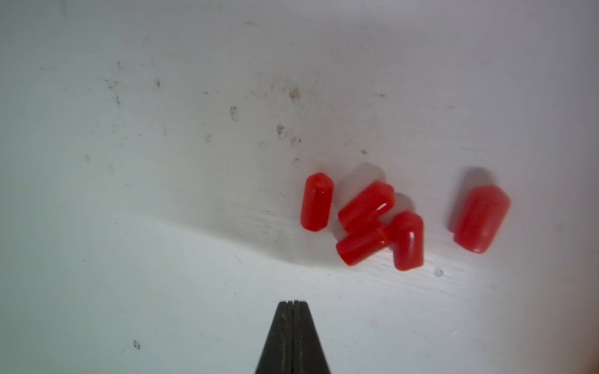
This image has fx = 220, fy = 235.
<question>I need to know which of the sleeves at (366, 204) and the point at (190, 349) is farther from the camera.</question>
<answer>The point at (190, 349).</answer>
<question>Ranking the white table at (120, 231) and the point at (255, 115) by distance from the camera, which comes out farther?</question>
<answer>The white table at (120, 231).</answer>
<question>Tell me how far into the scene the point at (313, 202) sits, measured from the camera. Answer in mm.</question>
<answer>~92 mm.</answer>
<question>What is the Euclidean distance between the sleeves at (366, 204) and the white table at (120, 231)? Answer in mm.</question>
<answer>~137 mm.</answer>
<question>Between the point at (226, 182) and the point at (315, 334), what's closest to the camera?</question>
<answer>The point at (315, 334).</answer>
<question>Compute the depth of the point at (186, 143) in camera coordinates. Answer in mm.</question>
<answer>~104 mm.</answer>
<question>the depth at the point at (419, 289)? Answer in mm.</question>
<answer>~105 mm.</answer>
